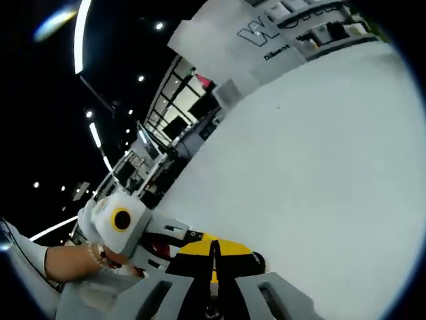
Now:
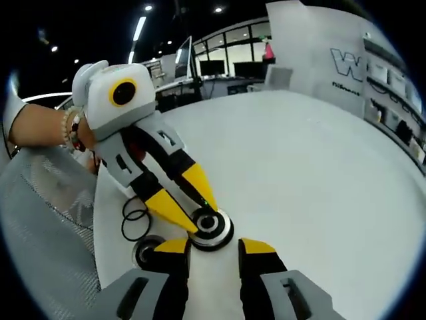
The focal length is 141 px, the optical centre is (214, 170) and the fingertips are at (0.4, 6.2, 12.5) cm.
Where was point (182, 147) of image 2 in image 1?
[188, 228]
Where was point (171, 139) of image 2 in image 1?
[177, 227]
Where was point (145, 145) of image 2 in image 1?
[164, 240]
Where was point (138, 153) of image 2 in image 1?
[163, 249]
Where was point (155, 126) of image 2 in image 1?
[160, 225]
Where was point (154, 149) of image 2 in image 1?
[171, 240]
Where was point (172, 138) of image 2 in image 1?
[177, 226]
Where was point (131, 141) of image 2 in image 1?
[152, 243]
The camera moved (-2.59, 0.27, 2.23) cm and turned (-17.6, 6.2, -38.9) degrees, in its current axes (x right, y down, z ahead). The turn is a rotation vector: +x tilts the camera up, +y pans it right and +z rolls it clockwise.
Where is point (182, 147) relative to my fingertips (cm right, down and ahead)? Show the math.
In image 1: (188, 228)
Lens distortion: too large to triangulate
Depth by eye ≈ 13.8 cm
Right of the camera = (x − centre x) × depth / focal length = (182 − 214) × 13.8 / 141 = -3.1 cm
Down from the camera = (y − centre y) × depth / focal length = (147 − 170) × 13.8 / 141 = -2.3 cm
From the fingertips = (right, down, depth) − fingertips = (-3.1, -2.3, 13.8) − (0.4, 6.2, 12.5) = (-3.5, -8.5, 1.3) cm
If I closed now, would that point be between the fingertips? no
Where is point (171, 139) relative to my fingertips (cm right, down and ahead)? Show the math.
In image 1: (177, 227)
Lens distortion: too large to triangulate
Depth by eye ≈ 13.8 cm
Right of the camera ≈ -4.5 cm
Down from the camera ≈ -3.2 cm
From the fingertips = (right, down, depth) − fingertips = (-4.5, -3.2, 13.8) − (0.4, 6.2, 12.5) = (-4.9, -9.4, 1.3) cm
If I closed now, would that point be between the fingertips? no
